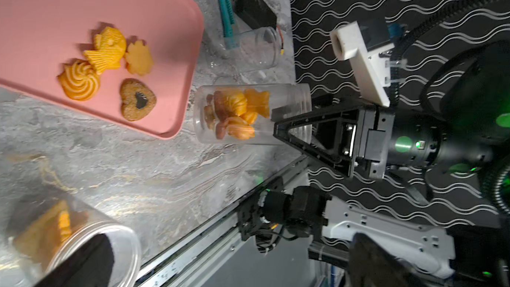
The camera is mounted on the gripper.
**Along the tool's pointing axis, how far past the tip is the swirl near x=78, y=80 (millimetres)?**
~188 millimetres

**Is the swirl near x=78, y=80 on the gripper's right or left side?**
left

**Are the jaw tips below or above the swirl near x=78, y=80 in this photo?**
below

